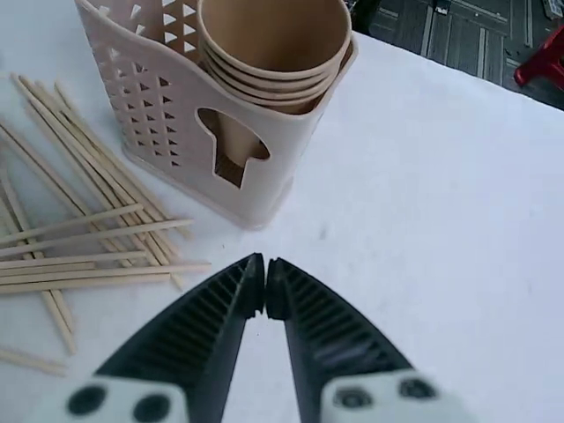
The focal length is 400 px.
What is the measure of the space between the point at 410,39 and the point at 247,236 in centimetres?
147.4

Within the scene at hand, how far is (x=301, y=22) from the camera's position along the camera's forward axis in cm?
22.6

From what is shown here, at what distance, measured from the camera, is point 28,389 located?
26.0cm

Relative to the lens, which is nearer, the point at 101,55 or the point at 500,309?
the point at 101,55

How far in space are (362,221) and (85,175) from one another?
0.236 m

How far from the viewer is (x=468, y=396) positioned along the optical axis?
0.319 meters

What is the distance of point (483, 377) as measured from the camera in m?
0.327

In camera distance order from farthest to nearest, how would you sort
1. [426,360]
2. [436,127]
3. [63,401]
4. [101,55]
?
1. [436,127]
2. [426,360]
3. [101,55]
4. [63,401]

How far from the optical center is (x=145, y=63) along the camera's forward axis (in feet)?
0.707

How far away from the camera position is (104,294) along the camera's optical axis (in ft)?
0.958

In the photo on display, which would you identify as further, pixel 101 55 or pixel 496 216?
pixel 496 216

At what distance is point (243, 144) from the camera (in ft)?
0.801

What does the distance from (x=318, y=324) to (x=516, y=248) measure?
351 millimetres

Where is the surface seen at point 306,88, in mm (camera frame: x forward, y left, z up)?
(192, -8, 60)

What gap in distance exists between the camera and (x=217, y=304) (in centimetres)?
10.7

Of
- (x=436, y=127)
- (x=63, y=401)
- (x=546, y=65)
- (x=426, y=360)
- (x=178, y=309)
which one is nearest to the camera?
(x=63, y=401)

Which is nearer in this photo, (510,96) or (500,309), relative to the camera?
(500,309)

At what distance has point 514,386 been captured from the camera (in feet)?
1.078

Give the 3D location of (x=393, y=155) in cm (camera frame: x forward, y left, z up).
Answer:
(39.6, -10.3, 5.6)

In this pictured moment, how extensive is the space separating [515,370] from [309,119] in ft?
0.940

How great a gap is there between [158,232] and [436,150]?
28.3 centimetres

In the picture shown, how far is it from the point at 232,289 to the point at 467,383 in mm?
288

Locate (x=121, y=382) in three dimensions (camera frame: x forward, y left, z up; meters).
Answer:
(0.076, 0.032, -0.033)
